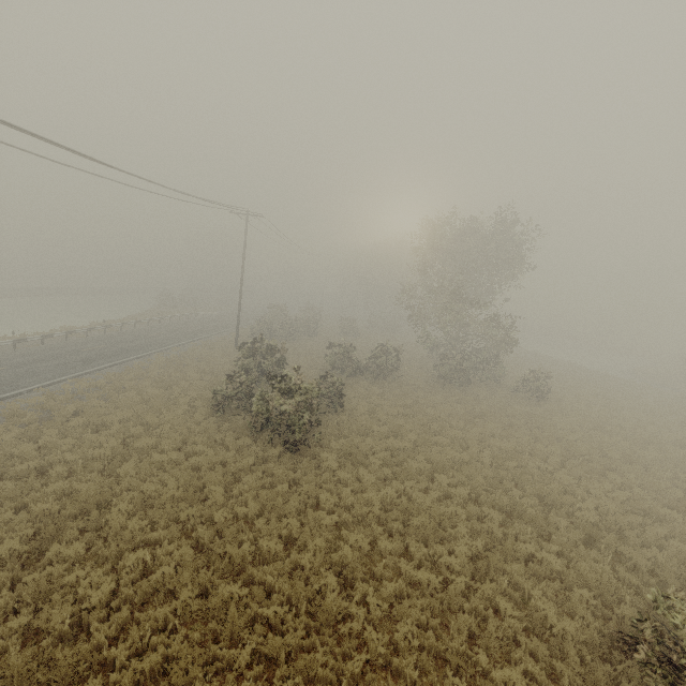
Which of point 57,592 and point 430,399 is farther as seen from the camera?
point 430,399

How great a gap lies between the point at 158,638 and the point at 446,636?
576cm

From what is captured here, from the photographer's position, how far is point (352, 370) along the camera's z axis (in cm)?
2470

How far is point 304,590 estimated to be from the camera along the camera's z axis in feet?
26.5

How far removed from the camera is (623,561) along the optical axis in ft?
33.0

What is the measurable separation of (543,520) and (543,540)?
3.58 ft

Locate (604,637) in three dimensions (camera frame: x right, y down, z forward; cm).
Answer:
(580, 654, 762)

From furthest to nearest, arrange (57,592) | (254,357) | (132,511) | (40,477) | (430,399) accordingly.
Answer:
1. (430,399)
2. (254,357)
3. (40,477)
4. (132,511)
5. (57,592)

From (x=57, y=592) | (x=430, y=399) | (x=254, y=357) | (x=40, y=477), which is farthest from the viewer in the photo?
(x=430, y=399)

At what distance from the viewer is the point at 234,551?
845cm

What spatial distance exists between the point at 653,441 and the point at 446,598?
733 inches

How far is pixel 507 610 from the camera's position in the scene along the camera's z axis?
7918 mm

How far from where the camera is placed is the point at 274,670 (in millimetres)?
6594

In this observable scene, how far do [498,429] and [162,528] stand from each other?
656 inches

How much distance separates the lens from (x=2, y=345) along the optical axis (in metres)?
25.1

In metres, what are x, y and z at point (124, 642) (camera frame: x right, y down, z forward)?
(-4.32, 5.94, 6.80)

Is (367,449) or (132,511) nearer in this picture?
(132,511)

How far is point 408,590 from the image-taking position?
8.35 meters

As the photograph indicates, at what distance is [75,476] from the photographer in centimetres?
1154

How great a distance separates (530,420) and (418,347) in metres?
20.4

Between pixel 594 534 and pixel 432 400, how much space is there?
1214 cm

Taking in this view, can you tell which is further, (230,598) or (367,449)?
(367,449)
